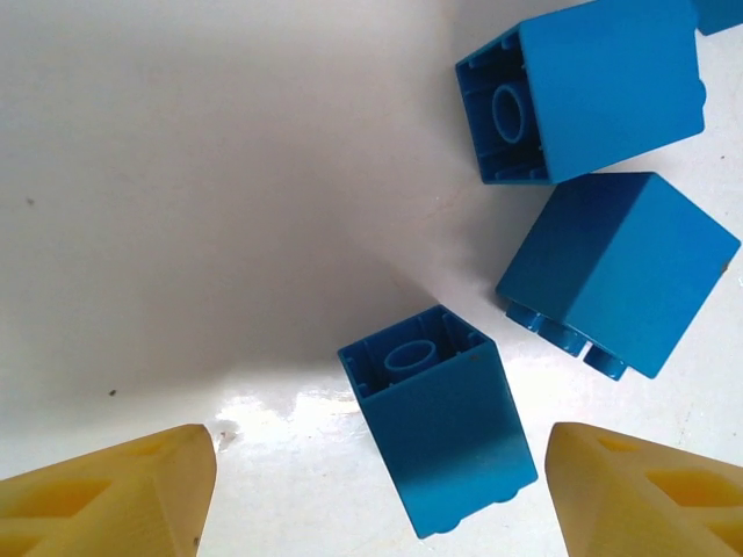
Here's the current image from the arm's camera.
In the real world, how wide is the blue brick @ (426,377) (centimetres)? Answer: 3.1 cm.
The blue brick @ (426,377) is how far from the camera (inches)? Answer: 3.7 in.
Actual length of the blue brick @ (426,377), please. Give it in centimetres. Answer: 4.6 cm.
